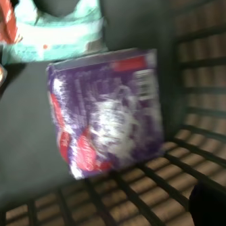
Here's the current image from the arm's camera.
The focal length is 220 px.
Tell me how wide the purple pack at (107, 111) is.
12.4 cm
